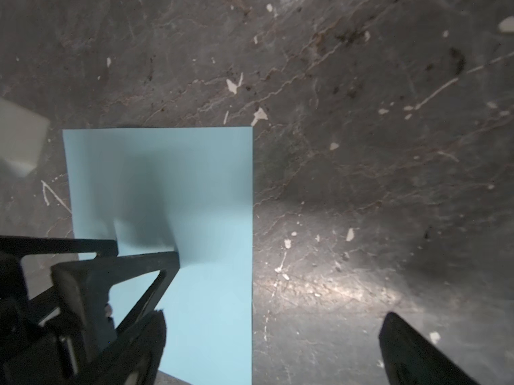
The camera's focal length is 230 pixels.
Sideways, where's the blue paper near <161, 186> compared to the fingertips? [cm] 8.1 cm left
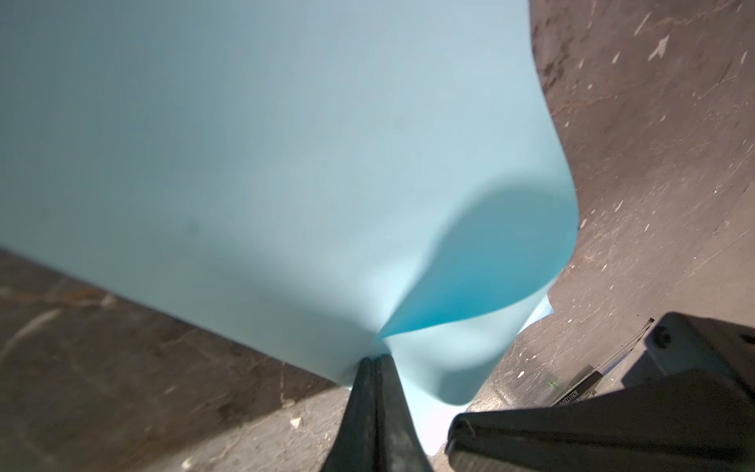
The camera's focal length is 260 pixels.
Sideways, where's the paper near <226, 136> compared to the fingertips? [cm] 2.5 cm left
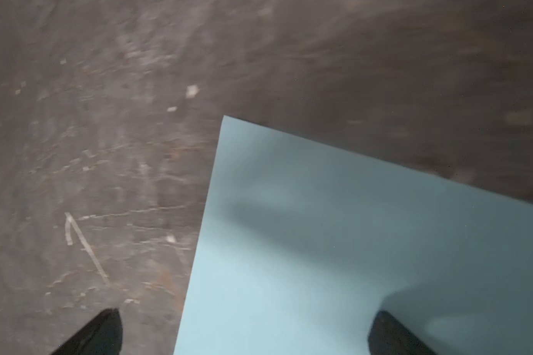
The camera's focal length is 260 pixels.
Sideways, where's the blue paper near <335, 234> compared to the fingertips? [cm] 3.6 cm right
